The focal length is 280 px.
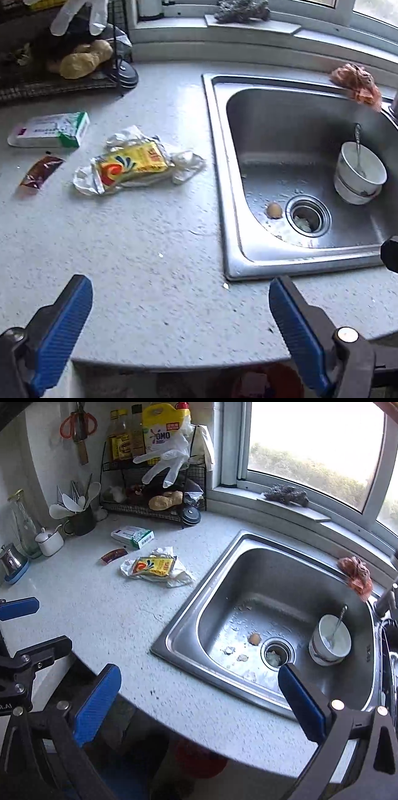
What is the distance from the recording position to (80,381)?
20.7 centimetres

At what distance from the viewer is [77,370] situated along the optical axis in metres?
0.21

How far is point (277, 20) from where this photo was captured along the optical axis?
528 millimetres

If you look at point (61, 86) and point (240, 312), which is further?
point (61, 86)

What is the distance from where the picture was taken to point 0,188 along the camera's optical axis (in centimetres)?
32.4

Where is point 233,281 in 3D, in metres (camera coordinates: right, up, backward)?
(0.035, -0.079, -0.263)

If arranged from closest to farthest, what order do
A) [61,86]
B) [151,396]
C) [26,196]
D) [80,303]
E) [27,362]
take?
[27,362], [80,303], [26,196], [61,86], [151,396]

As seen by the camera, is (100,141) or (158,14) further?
(158,14)

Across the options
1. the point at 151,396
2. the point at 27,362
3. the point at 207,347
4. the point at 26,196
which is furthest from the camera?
the point at 151,396

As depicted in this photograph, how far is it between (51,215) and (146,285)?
0.15 meters

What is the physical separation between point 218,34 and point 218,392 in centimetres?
100.2

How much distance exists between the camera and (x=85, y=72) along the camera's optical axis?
1.251ft

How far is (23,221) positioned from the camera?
29.2 centimetres

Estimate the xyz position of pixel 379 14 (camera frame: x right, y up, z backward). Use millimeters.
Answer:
(524, 519, -537)

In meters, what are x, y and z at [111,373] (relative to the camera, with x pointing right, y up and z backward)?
(-0.081, -0.167, -0.219)

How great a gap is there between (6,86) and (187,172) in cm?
39.0

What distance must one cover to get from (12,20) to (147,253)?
1.644ft

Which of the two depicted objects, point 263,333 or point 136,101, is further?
point 136,101

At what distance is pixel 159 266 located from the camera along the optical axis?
10.55 inches

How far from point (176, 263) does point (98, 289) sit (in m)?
0.08

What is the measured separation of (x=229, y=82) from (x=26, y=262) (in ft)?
1.46

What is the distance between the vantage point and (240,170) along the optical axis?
59.5 cm

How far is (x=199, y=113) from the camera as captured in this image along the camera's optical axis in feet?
1.39
